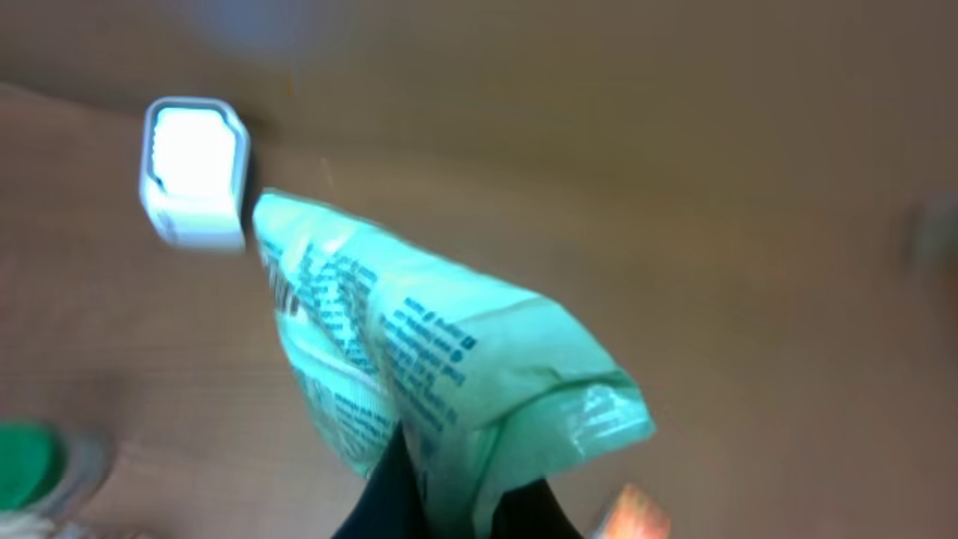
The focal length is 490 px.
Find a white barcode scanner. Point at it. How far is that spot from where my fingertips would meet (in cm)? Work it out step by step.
Where the fingertips would meet: at (473, 445), depth ~ 9.5 cm
White barcode scanner: at (195, 162), depth ~ 48.5 cm
Ahead = object depth - fingertip depth = 48.5 - 9.5 = 39.0 cm
Right of the fingertips ~ -28.0 cm
Down from the fingertips ~ -14.0 cm
Total distance = sqrt(ahead**2 + right**2 + down**2) = sqrt(39.0**2 + (-28.0)**2 + (-14.0)**2) = 50.0 cm
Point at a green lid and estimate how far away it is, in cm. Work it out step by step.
Position in the image: (32, 448)
Edges: (32, 424), (32, 500)
Size in the image = 500 - 424 = 76 px
Real size ~ 5.4 cm
Depth = focal length * real size / size in the image = 490 * 5.4 / 76 = 34.8 cm
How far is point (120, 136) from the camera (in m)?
0.569
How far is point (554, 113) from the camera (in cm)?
53.6
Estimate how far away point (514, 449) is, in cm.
6.7
